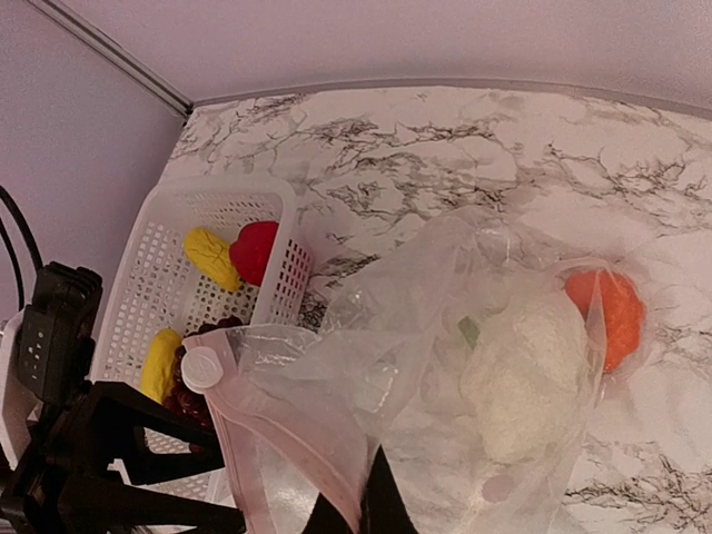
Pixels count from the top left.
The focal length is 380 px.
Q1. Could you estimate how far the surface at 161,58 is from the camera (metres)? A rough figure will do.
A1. 0.59 metres

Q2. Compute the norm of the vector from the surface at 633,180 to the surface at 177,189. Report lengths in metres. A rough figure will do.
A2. 0.50 metres

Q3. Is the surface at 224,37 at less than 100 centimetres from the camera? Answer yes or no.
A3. yes

